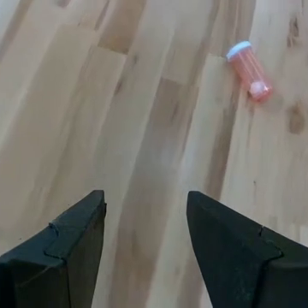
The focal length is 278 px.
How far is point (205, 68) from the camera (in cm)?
31.0
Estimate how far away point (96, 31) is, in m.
0.322
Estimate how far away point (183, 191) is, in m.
0.264
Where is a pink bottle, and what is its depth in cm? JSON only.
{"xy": [250, 73], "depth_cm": 29.5}
